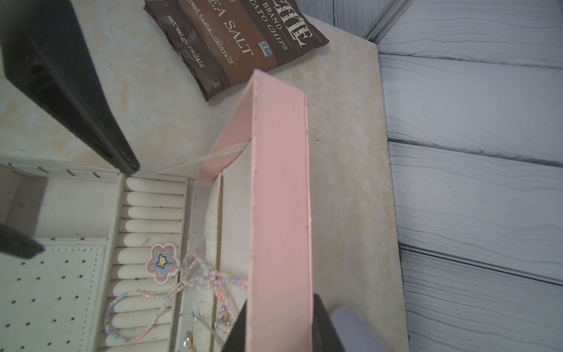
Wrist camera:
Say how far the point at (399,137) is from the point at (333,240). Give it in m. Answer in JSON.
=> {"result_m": 0.246}
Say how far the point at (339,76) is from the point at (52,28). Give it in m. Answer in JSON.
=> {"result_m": 0.460}
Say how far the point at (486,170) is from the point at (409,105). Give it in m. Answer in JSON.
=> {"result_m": 0.173}
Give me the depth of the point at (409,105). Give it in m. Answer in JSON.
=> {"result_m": 0.398}
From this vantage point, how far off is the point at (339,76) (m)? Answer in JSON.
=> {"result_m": 0.440}
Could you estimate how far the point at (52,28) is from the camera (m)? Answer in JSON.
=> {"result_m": 0.079}
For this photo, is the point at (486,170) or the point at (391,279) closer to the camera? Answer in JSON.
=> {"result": "point at (486,170)"}
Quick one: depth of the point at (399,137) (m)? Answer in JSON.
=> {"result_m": 0.409}
